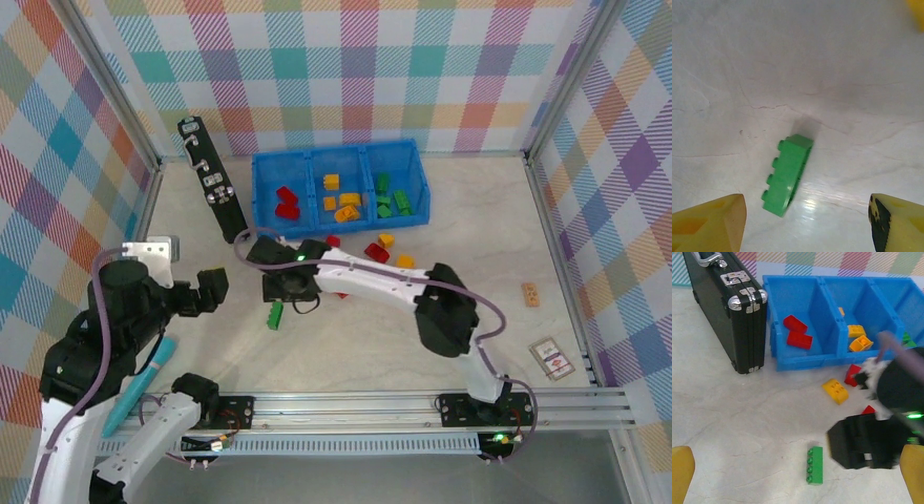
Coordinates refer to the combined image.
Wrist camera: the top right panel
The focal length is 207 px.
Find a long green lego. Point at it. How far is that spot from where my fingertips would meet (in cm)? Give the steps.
Where the fingertips would meet: at (806, 204), depth ≈ 9.3 cm
Long green lego: at (787, 175), depth ≈ 16.3 cm
Forward = object depth − fingertip depth = 16.3 − 9.3 = 7.0 cm
Right of the fingertips ≈ -1.4 cm
Down from the fingertips ≈ 0.3 cm
Total distance = √(forward² + right² + down²) = √(7.0² + (-1.4)² + 0.3²) = 7.1 cm
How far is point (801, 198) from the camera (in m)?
0.20
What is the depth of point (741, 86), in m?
0.20
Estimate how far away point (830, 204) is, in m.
0.19
